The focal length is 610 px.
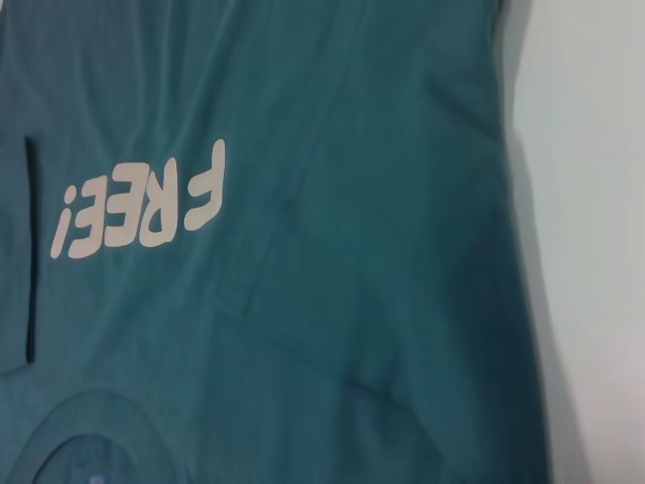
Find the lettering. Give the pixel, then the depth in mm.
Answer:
(142,207), 371 mm

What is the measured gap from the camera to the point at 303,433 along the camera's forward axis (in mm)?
256

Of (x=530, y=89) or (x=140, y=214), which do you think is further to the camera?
(x=140, y=214)

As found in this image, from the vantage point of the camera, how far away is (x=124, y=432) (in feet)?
1.084

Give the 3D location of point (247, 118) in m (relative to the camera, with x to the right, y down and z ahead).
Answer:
(-0.043, -0.069, 0.330)

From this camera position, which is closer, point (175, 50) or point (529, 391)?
point (529, 391)

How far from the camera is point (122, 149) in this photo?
40.3 cm

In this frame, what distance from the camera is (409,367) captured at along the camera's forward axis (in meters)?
0.232

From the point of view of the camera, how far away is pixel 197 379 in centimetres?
30.4

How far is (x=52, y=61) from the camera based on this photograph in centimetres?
50.2

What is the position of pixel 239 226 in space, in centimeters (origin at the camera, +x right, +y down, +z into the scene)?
(-4.5, -1.0, 31.3)

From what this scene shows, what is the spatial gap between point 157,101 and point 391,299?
9.03 inches

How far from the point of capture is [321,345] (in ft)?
0.856

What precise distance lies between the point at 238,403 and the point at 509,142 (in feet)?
0.542

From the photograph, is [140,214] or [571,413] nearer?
[571,413]

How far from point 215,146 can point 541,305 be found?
19.9cm

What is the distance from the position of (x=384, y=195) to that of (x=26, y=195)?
0.321m

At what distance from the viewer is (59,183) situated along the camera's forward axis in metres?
0.444
